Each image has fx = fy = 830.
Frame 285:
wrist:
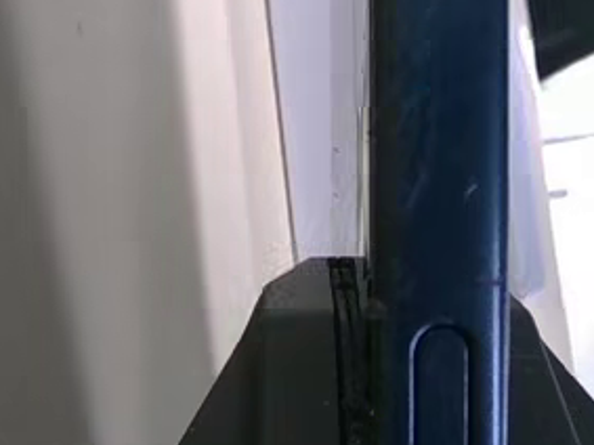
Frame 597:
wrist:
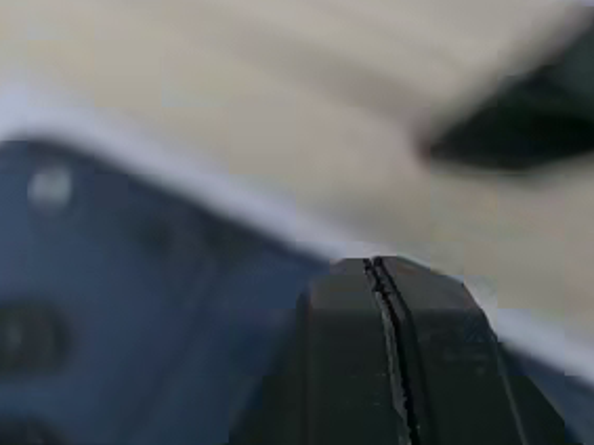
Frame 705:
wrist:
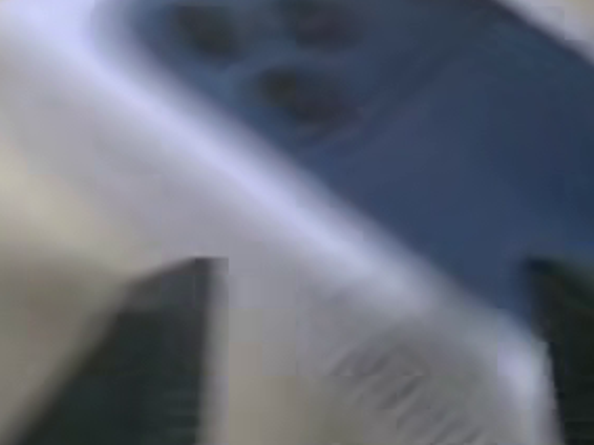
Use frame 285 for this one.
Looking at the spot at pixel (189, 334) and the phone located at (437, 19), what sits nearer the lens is the phone located at (437, 19).
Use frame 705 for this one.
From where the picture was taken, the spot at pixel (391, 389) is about 12.0 centimetres away.
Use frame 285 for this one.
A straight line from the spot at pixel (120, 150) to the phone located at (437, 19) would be 8.7 centimetres long.
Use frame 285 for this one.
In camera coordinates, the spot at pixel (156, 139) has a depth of 14.7 centimetres.
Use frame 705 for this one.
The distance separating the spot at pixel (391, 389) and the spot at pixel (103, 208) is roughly 5.5 centimetres.
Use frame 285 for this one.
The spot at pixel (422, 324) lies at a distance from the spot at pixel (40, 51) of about 8.5 centimetres.
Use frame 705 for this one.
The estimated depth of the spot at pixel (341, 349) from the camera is 12.2 centimetres.
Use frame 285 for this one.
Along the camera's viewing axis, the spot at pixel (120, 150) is 13.6 centimetres out.
